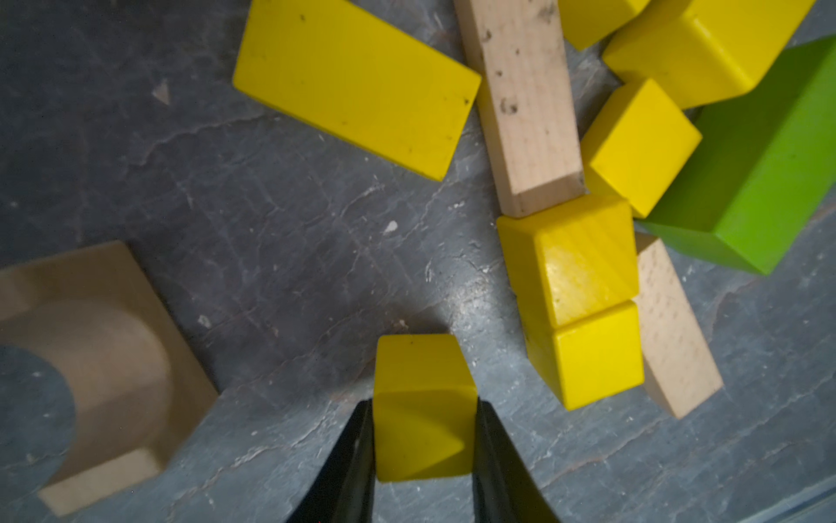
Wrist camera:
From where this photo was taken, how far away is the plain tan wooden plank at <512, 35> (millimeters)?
It's about 81 mm away.
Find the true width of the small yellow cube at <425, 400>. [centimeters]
roughly 3 cm
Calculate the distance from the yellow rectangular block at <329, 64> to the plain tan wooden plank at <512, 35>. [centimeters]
5 cm
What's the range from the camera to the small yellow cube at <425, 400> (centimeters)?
It's about 8 cm away.
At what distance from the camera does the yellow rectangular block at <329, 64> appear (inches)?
3 in, roughly.
